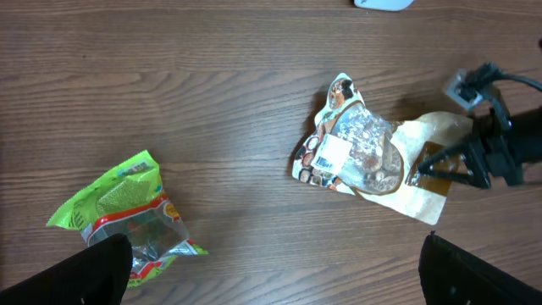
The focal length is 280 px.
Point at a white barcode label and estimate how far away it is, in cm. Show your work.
Location: (334, 149)
Edges: (324, 170), (339, 138)
Apparent size = sqrt((339 - 324)^2 + (170 - 138)^2) = 35 px
Physical size: about 4.8 cm
Distance from the camera = focal length * physical size / apparent size = 280 * 4.8 / 35 = 38.4 cm
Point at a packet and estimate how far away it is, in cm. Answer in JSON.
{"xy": [360, 156], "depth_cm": 36.5}
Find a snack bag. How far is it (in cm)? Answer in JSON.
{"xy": [123, 206], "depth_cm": 30.8}
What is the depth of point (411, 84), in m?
0.42
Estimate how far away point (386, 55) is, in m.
0.42
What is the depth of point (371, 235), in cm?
40.5
